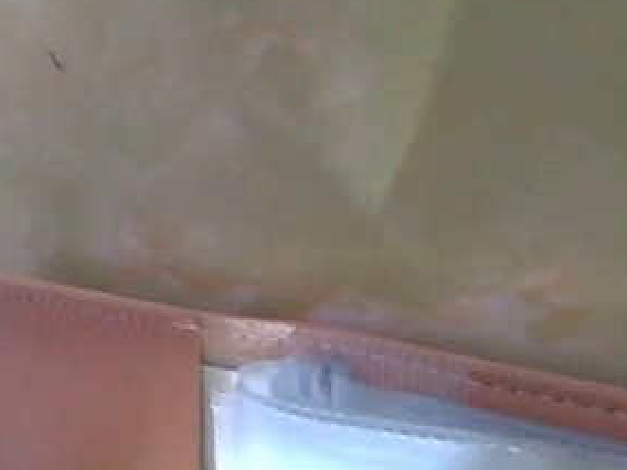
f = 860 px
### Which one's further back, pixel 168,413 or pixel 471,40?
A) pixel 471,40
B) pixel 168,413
B

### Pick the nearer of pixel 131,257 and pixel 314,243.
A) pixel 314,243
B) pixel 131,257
A

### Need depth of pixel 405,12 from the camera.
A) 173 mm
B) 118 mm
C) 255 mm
B

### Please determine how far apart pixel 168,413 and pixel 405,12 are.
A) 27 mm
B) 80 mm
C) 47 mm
B

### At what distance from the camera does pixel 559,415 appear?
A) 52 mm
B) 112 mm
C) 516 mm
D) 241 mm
B

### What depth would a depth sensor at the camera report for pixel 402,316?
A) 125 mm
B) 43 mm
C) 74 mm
A

